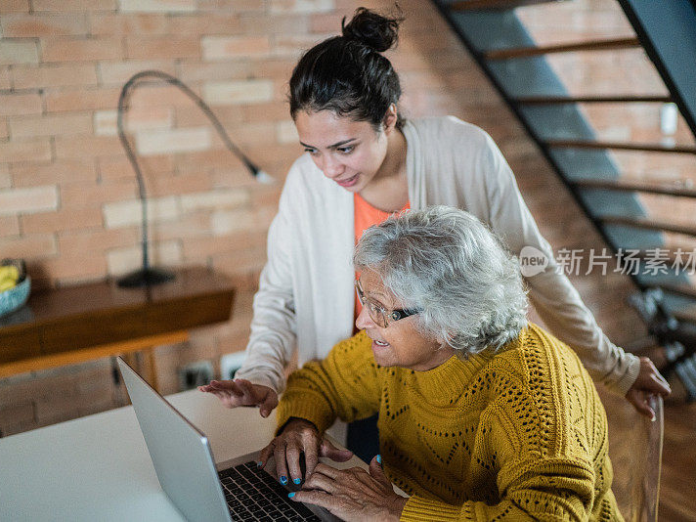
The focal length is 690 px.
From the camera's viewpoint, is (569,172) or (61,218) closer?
(61,218)

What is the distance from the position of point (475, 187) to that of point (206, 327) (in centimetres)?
166

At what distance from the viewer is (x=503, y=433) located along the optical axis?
119 centimetres

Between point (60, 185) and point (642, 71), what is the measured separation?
3.24 m

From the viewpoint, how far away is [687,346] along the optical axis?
3562 mm

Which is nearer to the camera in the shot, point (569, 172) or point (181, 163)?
point (181, 163)

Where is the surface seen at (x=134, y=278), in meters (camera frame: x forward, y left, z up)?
(2.73, 0.85, -0.07)

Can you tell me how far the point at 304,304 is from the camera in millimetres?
1846

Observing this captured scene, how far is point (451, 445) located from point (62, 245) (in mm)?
1895

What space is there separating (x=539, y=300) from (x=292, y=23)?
175 centimetres

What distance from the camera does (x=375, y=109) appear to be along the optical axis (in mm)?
1561

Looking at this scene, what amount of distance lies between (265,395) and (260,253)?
1.63 m

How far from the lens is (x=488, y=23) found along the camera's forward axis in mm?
3214

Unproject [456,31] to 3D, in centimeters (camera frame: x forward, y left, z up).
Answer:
(326, -51, 108)

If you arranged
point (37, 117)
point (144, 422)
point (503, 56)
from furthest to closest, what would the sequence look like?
point (503, 56) → point (37, 117) → point (144, 422)

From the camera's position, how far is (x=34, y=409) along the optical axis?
274 centimetres

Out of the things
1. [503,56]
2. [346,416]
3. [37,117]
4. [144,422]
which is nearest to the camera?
[144,422]

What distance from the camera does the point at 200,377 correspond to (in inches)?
119

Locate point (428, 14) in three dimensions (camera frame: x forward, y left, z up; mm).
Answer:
(3189, -373, 1143)

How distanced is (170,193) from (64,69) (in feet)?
1.99

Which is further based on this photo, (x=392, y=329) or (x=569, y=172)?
(x=569, y=172)

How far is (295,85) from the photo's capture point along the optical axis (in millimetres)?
1540

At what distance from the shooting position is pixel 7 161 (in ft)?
8.20
